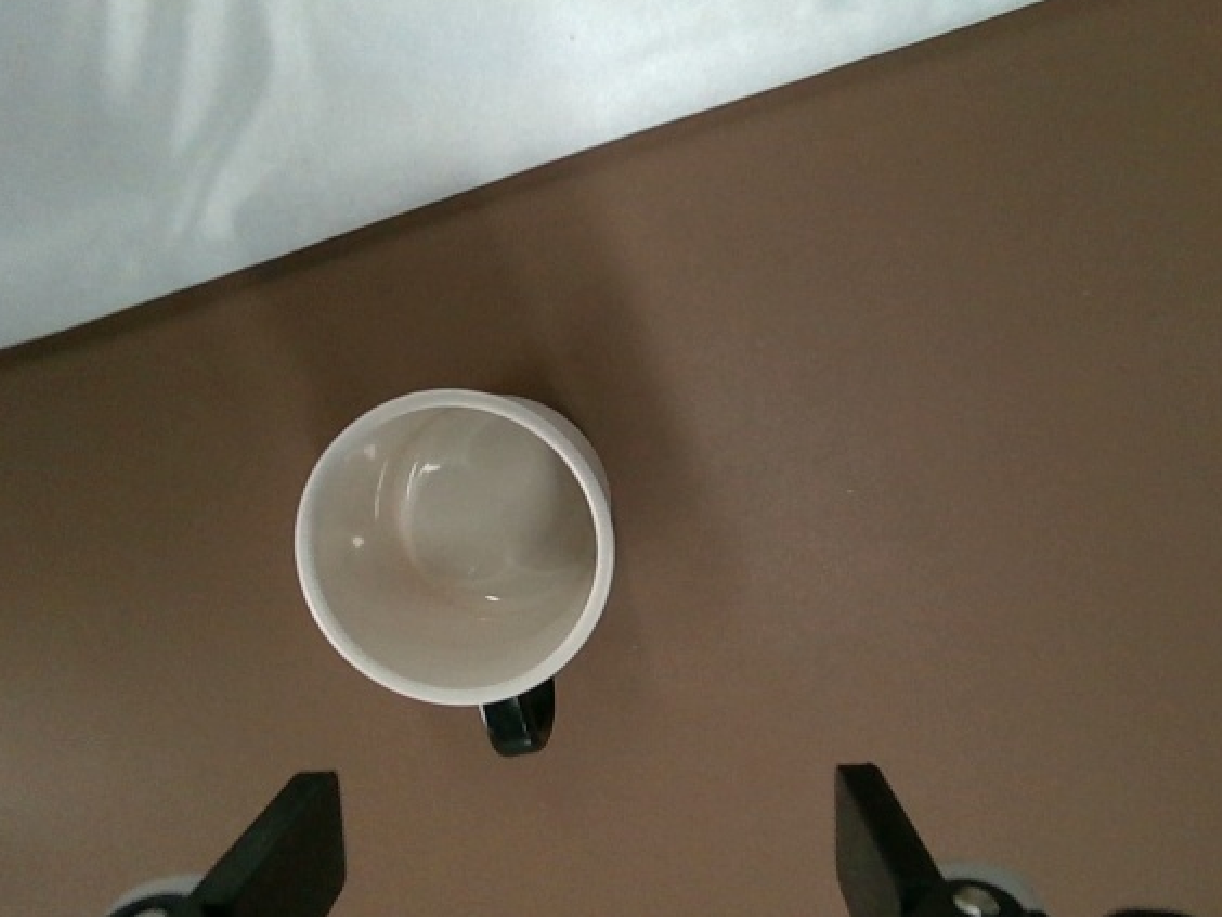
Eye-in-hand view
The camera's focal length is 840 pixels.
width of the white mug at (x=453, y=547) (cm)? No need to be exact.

10

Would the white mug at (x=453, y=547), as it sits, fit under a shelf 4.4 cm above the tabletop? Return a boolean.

False

